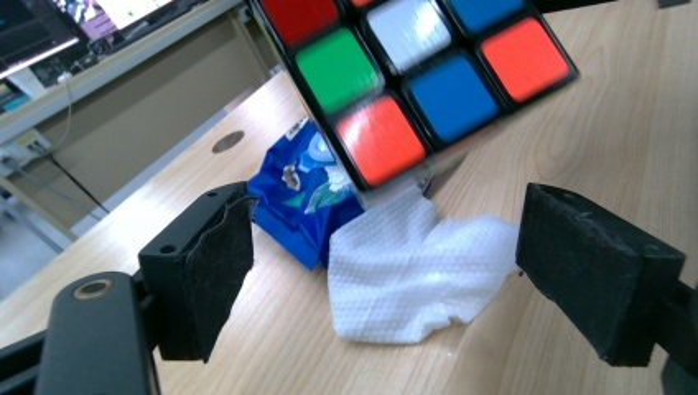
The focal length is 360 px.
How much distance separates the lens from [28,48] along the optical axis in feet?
4.92

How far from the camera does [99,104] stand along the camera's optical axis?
4.402 ft

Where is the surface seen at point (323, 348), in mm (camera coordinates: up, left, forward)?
(-83, 14, 195)

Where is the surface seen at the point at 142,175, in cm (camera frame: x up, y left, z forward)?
(9.4, 86.7, 149.6)

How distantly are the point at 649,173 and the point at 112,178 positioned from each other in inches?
64.46

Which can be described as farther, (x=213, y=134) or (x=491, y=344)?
(x=213, y=134)

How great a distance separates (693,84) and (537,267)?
0.25 meters

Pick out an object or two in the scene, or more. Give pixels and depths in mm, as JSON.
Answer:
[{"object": "crumpled white wipe", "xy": [404, 272], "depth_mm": 195}, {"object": "cube", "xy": [420, 74], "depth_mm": 125}, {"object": "blue wipe packet", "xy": [297, 201], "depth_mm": 276}]

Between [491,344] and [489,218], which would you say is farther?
[489,218]

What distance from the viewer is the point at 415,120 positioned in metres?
0.12

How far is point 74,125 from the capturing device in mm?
1291

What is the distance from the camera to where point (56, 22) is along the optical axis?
1547mm

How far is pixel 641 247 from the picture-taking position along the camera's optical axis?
64 mm

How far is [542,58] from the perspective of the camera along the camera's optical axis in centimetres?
12.5

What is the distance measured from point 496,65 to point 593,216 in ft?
0.23

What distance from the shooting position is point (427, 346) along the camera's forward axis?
17.5 centimetres

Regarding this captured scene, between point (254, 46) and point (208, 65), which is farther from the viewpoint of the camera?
point (254, 46)

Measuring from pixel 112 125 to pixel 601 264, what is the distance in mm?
1660
